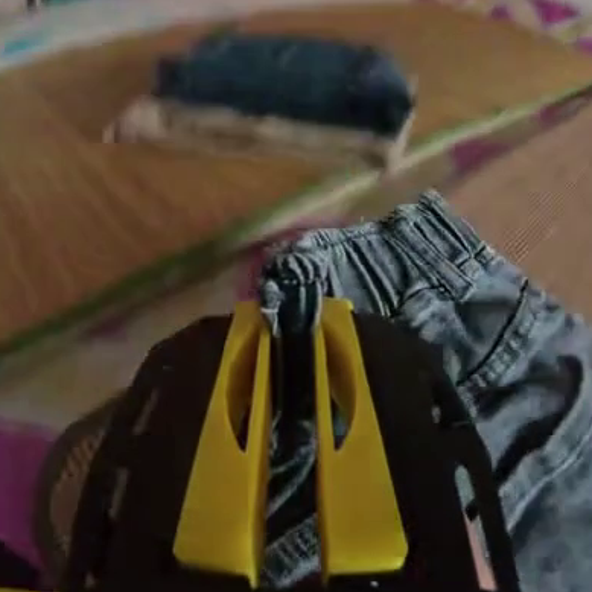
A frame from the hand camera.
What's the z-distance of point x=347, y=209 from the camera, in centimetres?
Its depth is about 52.8 centimetres.
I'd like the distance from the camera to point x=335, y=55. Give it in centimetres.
Roughly 58.8 centimetres from the viewpoint.
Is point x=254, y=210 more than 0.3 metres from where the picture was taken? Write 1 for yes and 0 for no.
1
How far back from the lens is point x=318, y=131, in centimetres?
It's 57.4 centimetres away.
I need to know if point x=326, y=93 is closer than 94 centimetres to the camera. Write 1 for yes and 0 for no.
1
